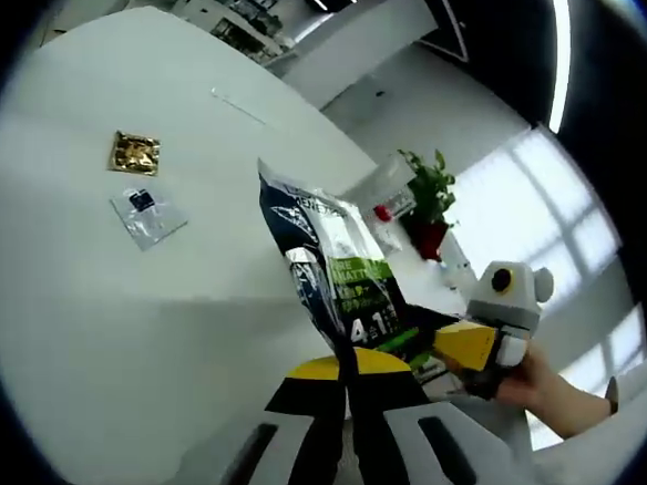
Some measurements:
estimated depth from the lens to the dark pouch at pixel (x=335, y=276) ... 0.13m
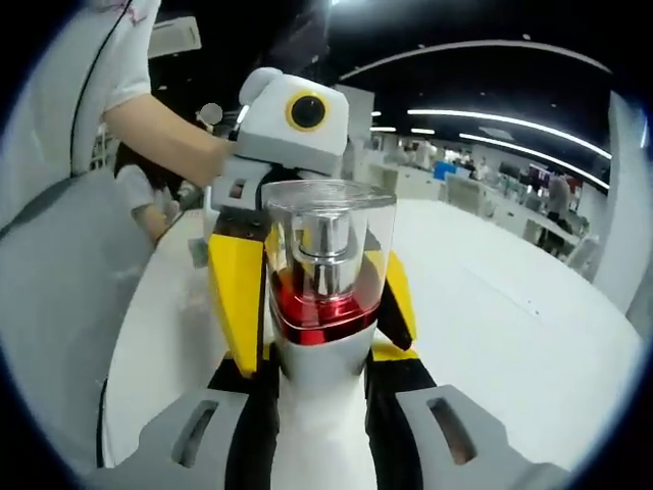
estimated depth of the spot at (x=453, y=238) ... 0.53m
